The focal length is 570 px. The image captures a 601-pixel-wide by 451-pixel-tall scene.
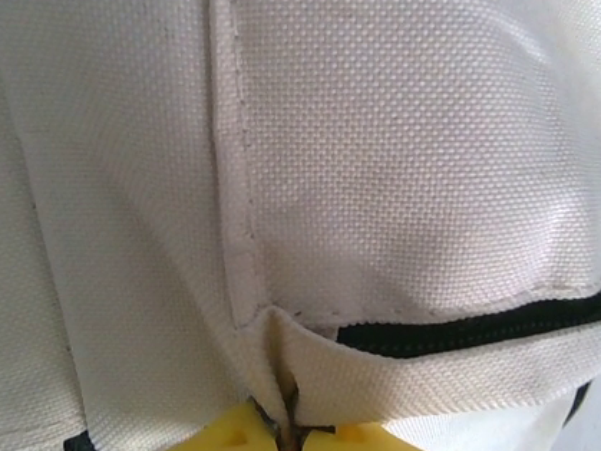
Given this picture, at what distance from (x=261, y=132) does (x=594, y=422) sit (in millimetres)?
587

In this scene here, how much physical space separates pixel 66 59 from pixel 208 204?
3.0 cm

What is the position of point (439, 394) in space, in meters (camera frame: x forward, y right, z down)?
(0.084, 0.021, 0.025)

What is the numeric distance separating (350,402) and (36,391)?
0.053 metres

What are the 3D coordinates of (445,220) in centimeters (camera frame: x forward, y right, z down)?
(9.2, 2.3, -0.1)

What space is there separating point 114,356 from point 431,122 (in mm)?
65

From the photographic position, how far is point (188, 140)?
0.275 feet

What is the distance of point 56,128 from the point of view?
0.086 metres

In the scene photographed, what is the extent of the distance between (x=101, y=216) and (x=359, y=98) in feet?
0.147

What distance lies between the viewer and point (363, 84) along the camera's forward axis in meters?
0.087

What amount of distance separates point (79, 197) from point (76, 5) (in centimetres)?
2.9

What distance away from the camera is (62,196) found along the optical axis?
89 millimetres

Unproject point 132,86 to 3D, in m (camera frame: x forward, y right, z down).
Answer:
(0.081, -0.024, -0.020)

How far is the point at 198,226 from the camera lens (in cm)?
8.8

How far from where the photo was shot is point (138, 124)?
0.272 ft

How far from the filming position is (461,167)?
0.092 meters

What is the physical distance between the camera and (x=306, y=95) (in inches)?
3.38

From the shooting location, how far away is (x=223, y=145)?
0.084m
